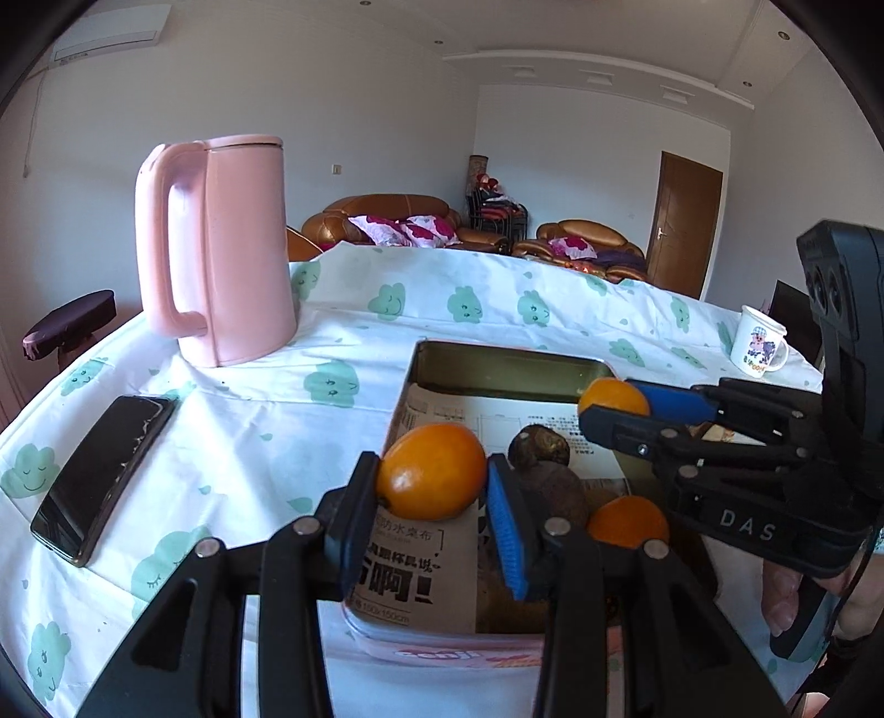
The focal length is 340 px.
Query: Any idea how wide the orange at x=431, y=474 is?
Result: 1.4 inches
Query: Based on this photo, what's the distance between the pink kettle at x=210, y=200 and the orange at x=431, y=474?
Result: 10.9 inches
